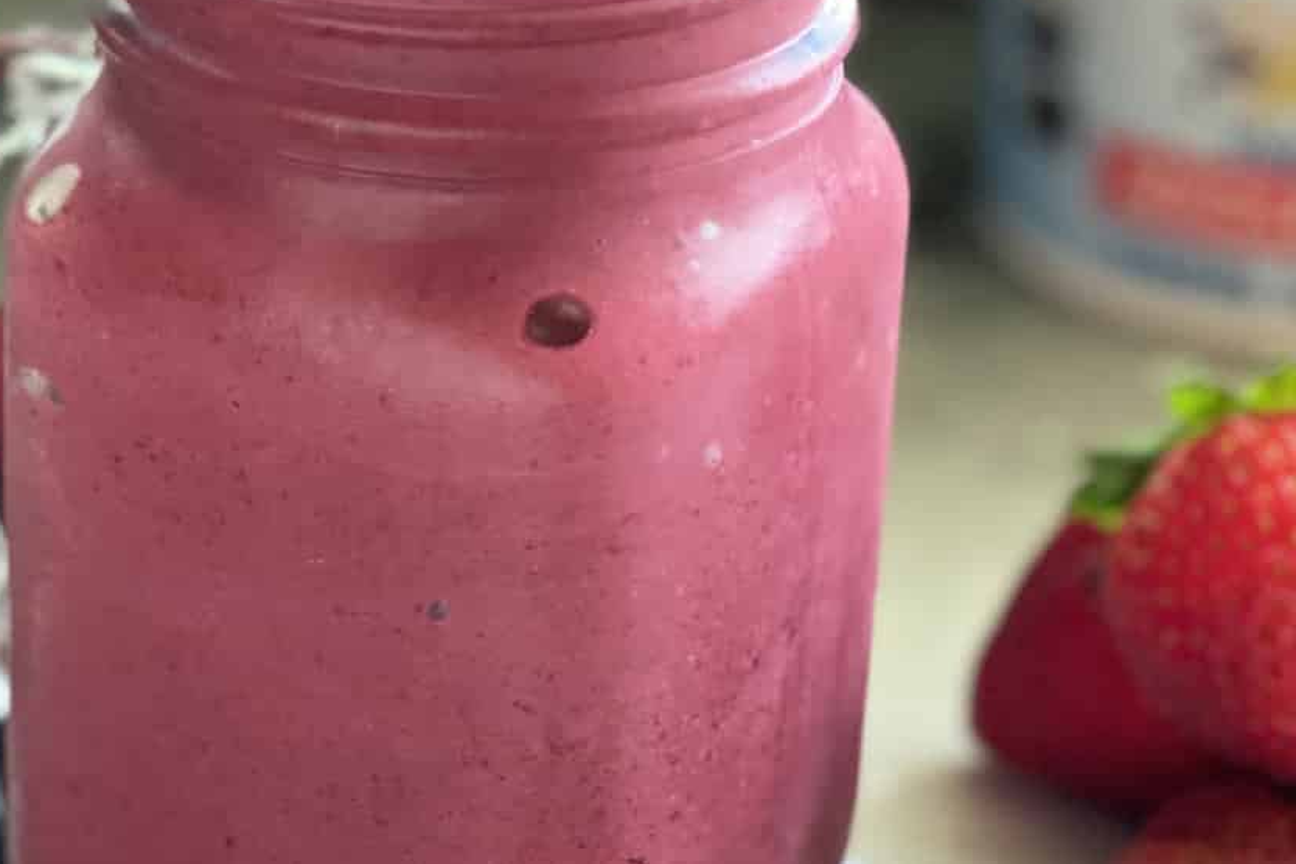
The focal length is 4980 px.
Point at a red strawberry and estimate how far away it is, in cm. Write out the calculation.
Pixel: (1076, 690)
Endpoints: (1029, 571), (1128, 815)
Apparent size = sqrt((1128 - 1029)^2 + (815 - 571)^2) = 263 px
Physical size ≈ 2.8 cm
Depth = focal length * physical size / apparent size = 4980 * 2.8 / 263 = 53.0 cm
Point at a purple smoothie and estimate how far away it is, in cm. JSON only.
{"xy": [454, 442], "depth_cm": 42.2}
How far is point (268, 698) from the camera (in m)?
0.437
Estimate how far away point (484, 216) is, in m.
0.424
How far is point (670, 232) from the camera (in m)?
0.428
